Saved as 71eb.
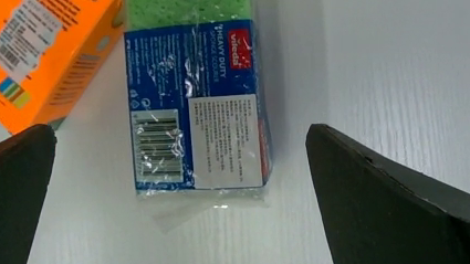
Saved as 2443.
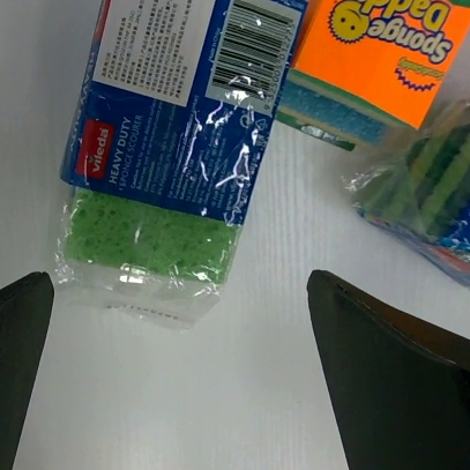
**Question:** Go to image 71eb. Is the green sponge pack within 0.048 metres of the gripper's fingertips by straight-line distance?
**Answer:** no

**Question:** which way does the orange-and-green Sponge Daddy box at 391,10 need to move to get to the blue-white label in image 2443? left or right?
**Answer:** left

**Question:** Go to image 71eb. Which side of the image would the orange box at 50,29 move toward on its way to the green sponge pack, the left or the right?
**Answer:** right

